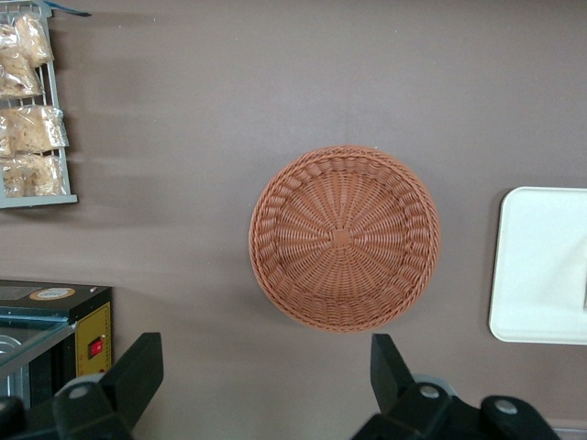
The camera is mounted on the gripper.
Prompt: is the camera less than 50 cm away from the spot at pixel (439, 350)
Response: No.

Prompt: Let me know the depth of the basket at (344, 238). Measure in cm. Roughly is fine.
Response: 59 cm.

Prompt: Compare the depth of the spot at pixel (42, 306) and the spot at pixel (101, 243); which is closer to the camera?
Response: The spot at pixel (42, 306).

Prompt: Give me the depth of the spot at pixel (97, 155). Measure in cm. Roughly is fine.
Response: 60 cm.

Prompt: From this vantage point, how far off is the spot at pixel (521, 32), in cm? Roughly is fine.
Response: 55 cm.

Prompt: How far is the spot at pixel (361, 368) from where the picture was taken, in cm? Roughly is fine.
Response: 63 cm.

